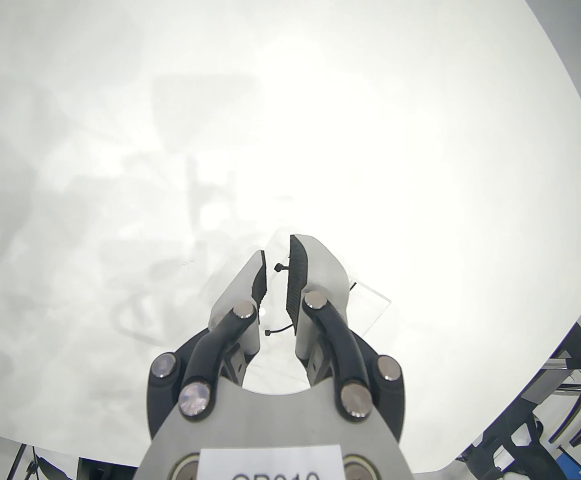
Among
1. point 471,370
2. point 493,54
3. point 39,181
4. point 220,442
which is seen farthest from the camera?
point 471,370

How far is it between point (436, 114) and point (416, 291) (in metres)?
0.160

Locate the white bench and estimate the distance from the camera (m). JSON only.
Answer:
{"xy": [408, 136], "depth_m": 0.166}

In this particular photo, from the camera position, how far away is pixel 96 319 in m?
0.164

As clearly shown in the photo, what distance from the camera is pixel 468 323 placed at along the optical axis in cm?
24.8

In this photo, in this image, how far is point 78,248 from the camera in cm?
14.7

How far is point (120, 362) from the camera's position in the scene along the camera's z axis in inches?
7.07

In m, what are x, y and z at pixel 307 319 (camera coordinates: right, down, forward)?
(0.011, 0.029, 0.085)

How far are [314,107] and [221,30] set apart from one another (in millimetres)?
72

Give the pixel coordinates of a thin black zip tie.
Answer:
[278, 266]

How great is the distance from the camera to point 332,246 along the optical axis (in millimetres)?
183

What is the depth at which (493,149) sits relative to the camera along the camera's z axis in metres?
0.183

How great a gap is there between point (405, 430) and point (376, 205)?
1.047ft

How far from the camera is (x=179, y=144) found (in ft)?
0.457

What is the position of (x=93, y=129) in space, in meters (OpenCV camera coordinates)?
(-0.112, -0.070, 0.127)

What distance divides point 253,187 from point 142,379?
185mm

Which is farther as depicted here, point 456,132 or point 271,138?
point 456,132

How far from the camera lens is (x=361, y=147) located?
0.162 m

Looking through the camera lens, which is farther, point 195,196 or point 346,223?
point 346,223
